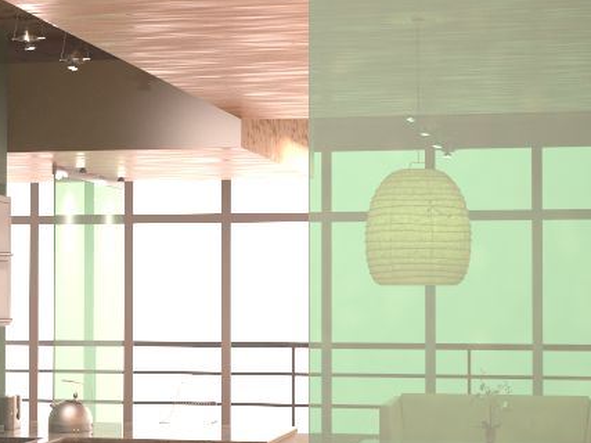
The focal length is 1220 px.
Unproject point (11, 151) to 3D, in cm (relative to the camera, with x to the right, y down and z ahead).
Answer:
(-182, -45, 796)

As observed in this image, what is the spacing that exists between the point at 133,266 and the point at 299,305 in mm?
1760

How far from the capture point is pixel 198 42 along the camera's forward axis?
5235 millimetres

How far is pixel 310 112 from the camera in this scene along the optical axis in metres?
2.06

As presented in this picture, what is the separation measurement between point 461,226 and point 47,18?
10.4 feet

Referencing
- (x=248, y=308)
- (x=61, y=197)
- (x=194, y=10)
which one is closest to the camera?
(x=194, y=10)

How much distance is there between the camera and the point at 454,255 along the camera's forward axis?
6.52 feet

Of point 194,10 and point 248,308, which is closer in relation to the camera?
point 194,10

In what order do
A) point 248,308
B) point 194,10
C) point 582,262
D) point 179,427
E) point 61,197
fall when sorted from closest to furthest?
1. point 582,262
2. point 194,10
3. point 179,427
4. point 61,197
5. point 248,308

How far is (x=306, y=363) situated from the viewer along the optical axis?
39.2 ft

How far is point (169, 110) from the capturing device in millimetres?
7734

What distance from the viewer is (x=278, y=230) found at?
1208cm

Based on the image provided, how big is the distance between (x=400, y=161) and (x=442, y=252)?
0.17 m

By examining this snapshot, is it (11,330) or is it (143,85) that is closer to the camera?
(143,85)

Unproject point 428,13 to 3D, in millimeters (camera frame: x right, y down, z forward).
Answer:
(220, -343, 2020)

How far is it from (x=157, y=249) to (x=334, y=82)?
1041 centimetres

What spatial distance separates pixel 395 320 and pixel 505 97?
1.34ft

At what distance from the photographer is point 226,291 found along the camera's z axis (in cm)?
1216

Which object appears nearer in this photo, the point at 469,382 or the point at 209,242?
the point at 469,382

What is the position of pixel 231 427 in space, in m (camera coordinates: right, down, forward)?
(-0.39, 1.26, 7.46)

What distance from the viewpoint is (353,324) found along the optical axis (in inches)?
79.5

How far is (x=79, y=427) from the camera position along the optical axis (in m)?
7.24

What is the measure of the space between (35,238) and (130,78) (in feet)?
17.1
